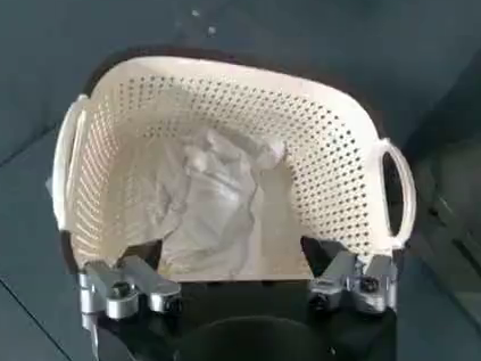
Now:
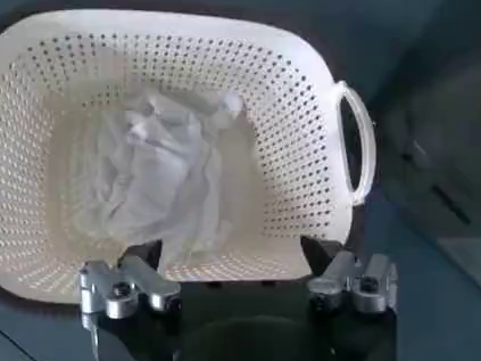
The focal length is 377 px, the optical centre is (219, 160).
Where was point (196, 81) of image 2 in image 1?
[247, 124]
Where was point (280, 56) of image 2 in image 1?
[329, 111]
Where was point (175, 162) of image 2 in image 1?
[231, 195]
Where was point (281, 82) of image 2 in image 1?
[326, 133]
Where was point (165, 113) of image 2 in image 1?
[221, 150]
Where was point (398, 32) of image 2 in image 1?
[424, 96]
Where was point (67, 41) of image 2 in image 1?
[151, 81]
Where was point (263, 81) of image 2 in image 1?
[309, 131]
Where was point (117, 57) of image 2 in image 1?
[188, 98]
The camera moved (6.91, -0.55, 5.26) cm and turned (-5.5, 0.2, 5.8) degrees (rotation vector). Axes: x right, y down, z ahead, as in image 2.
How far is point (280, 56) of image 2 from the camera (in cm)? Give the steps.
In image 1: (329, 111)
Lens distortion: small
Without the rotation = (329, 111) rotated by (5.5, -0.2, -5.8) degrees = (322, 63)
Disparity in x = 322 - 280 = 42 px
Pixels from centre = 322 - 219 = 103 px
Depth = (focal length × move right - pixels from centre × move ahead) / disparity = (377 × 6.91 - 103 × 5.26) / 42 = (2605.07 - 541.78) / 42 = 2063.29 / 42 = 49.1 cm
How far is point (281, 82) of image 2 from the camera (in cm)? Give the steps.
In image 1: (326, 133)
Lens distortion: small
Without the rotation = (326, 133) rotated by (5.5, -0.2, -5.8) degrees = (321, 86)
Disparity in x = 321 - 281 = 40 px
Pixels from centre = 321 - 219 = 102 px
Depth = (focal length × move right - pixels from centre × move ahead) / disparity = (377 × 6.91 - 102 × 5.26) / 40 = (2605.07 - 536.52) / 40 = 2068.55 / 40 = 51.7 cm
